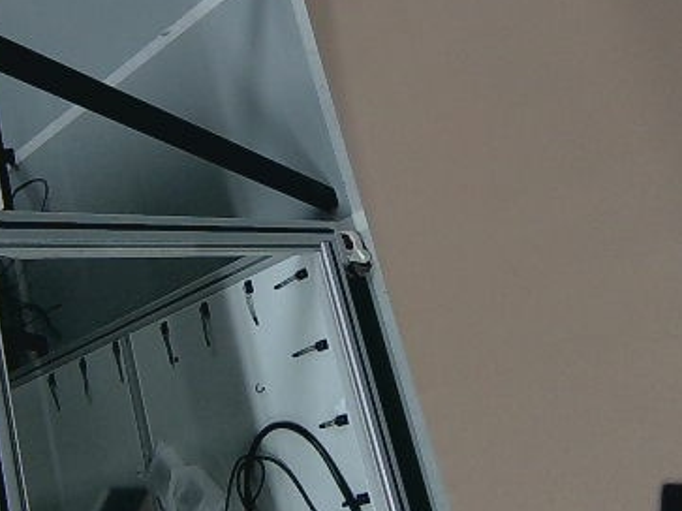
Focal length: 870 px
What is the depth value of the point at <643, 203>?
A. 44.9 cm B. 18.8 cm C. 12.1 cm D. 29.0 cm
A.

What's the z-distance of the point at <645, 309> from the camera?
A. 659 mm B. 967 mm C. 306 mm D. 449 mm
D.

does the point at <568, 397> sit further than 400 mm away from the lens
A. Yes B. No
A.

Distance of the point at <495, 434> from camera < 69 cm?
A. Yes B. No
A.

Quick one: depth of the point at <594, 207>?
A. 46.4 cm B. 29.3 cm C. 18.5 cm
A.

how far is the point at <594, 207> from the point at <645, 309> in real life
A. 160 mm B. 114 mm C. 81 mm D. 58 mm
D.

